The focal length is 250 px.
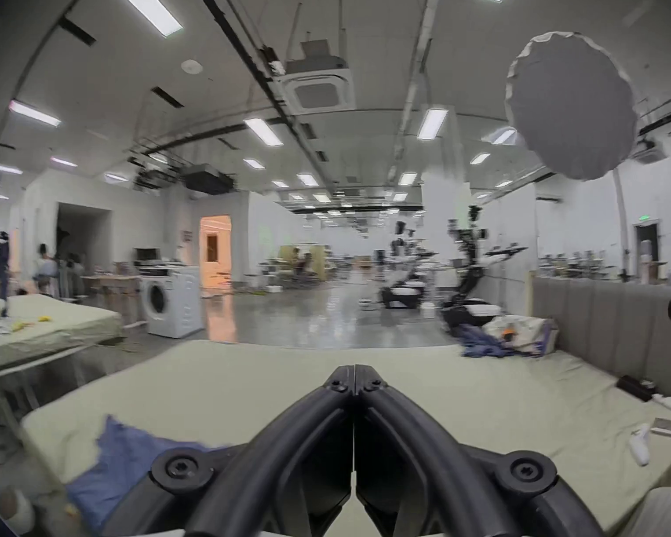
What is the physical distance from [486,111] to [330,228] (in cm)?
597.2

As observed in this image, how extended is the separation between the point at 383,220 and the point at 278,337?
228.24 inches

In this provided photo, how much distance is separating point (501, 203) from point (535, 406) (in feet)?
11.198

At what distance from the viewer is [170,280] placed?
249.9cm

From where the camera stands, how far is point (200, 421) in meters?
0.580

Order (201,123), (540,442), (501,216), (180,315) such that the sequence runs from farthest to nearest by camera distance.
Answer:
1. (201,123)
2. (501,216)
3. (180,315)
4. (540,442)

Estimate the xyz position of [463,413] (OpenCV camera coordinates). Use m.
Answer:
(0.369, 0.435, 0.597)

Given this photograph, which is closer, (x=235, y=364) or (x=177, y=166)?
(x=235, y=364)

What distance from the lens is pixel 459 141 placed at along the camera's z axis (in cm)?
568.0

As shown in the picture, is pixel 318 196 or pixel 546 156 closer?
pixel 546 156

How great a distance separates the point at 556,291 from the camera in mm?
885

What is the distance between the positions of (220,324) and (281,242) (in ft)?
15.465

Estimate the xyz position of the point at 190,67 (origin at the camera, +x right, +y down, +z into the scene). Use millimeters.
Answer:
(-1871, -2453, 2100)

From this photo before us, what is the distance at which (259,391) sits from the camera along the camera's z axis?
2.638 feet

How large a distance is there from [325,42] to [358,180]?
475.0 cm

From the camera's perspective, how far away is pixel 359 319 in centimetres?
379.5

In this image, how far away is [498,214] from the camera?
10.433 ft

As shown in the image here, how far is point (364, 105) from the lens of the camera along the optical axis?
5688mm

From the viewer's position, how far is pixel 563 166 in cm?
93.3

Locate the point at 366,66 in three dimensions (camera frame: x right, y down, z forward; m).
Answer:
(0.571, -4.319, 4.157)

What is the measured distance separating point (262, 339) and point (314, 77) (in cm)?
341.1

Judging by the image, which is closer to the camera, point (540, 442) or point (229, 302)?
point (540, 442)

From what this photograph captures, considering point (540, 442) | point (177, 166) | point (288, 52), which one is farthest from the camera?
point (177, 166)
